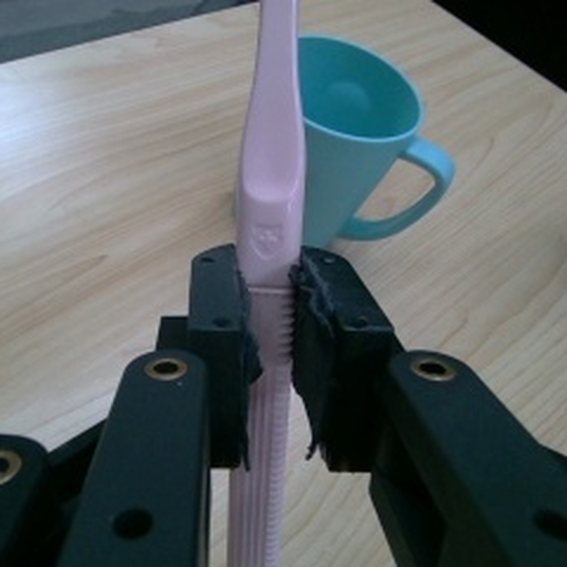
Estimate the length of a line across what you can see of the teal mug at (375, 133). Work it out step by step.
True size ~ 10.5 cm
Edges: (374, 53), (378, 238)
Size in the image = sqrt((378 - 374)**2 + (238 - 53)**2) = 185 px
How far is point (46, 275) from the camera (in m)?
0.28
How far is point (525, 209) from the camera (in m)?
0.40
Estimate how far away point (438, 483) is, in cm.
5.9
